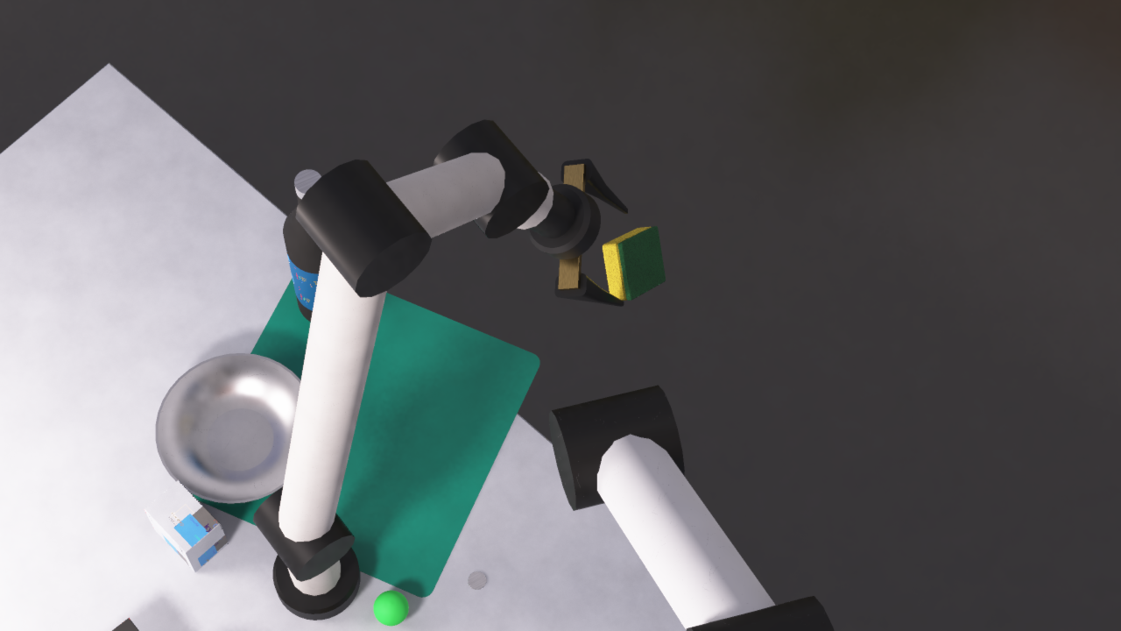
Say which is nearer to the lens: the point at (x=213, y=416) or the point at (x=742, y=349). the point at (x=213, y=416)
Distance of the bowl @ (x=229, y=427) relative to the ball @ (x=391, y=608)? Use m. ~0.30 meters
what depth is the sponge @ (x=634, y=263) at
Use m. ~1.91 meters
So is the coin @ (x=476, y=580) further from the camera than 3 meters, would you say? no
Using depth, how far is the coin @ (x=476, y=580) from the sponge @ (x=634, y=263)? Use m. ~0.44 meters
how far away is the ball @ (x=391, y=608) from the camera in this shot
Use m. ~2.05 meters
Out of the point at (x=680, y=416) and the point at (x=506, y=473), which is closer in? the point at (x=506, y=473)
